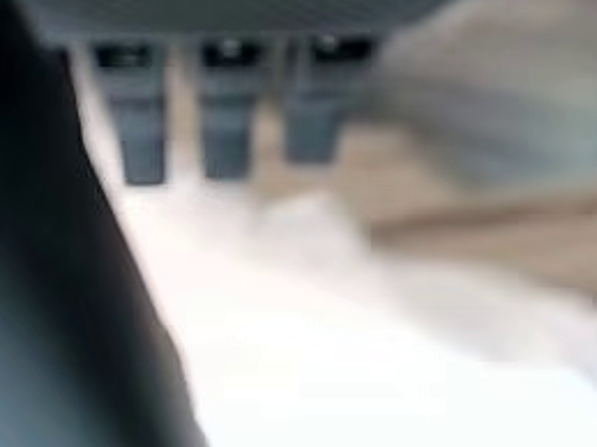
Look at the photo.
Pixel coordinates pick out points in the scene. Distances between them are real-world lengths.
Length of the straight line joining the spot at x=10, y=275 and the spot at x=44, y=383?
Around 1.1 cm.
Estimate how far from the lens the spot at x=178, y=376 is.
Around 7.8 cm.
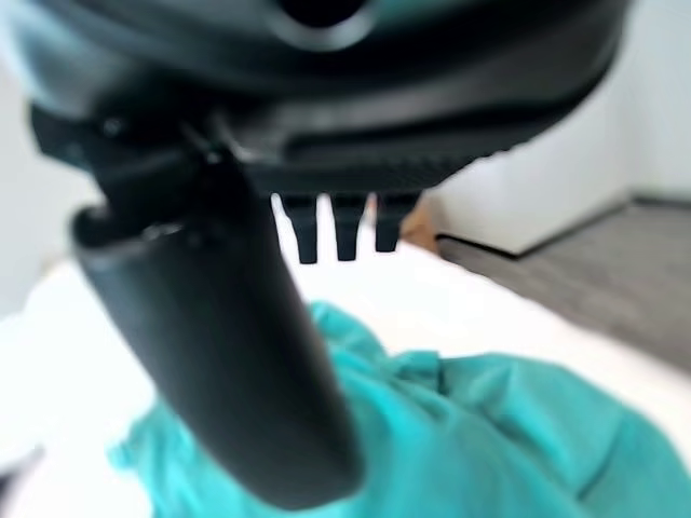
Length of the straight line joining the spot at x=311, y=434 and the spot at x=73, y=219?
Around 6.8 cm.
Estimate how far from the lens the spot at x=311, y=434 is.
Around 7.9 cm.
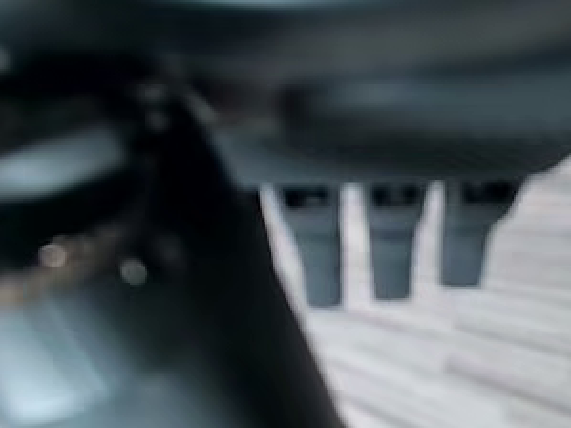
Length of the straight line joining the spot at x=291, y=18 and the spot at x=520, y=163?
Around 3.6 cm.
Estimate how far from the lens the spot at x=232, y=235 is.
Around 6.3 cm.
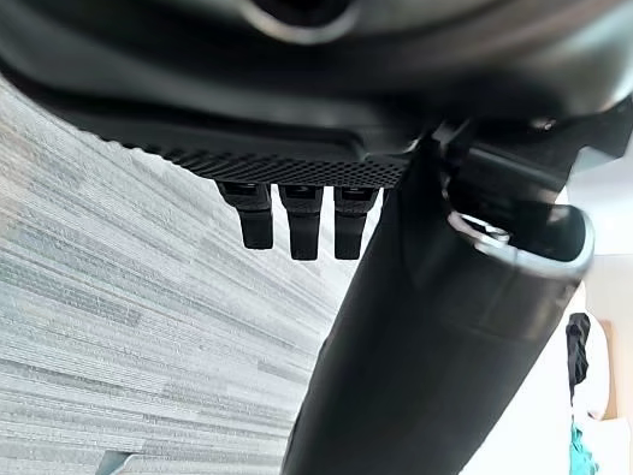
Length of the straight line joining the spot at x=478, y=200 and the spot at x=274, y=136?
Around 3.7 cm.
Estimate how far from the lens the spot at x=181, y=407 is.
Around 82.9 cm.
